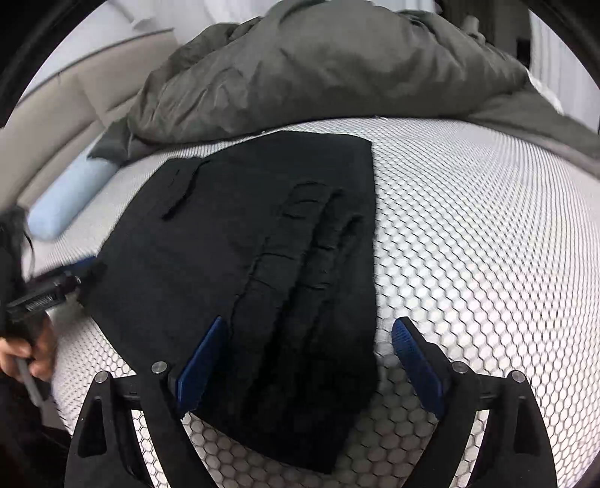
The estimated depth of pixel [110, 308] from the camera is 5.9 in.
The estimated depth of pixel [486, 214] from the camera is 6.6 in.
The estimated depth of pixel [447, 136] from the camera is 11.4 in.
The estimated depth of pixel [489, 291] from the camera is 4.8 in.
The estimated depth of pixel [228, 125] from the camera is 15.2 in.
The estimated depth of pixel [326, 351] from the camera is 4.6 in.
